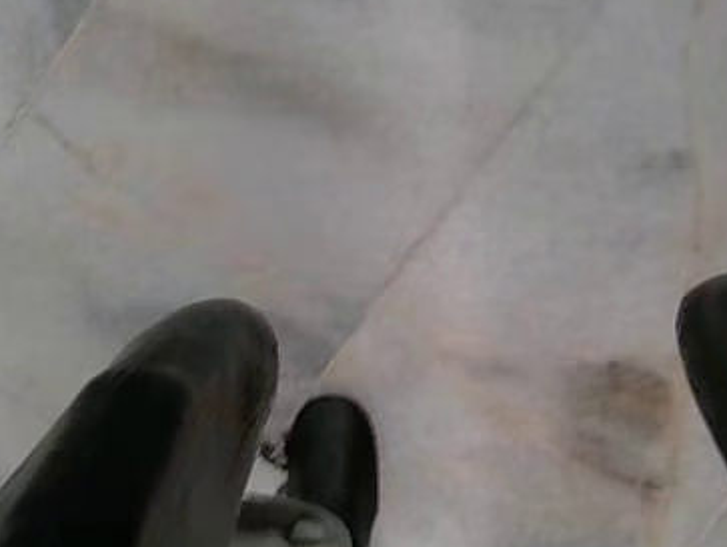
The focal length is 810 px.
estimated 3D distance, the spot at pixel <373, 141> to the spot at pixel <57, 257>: 27.2 centimetres
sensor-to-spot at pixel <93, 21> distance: 66.3 centimetres
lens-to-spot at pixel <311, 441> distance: 63.5 centimetres
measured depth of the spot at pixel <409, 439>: 65.9 centimetres
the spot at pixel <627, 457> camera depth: 63.8 centimetres
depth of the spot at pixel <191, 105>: 66.1 centimetres
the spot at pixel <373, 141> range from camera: 65.4 centimetres
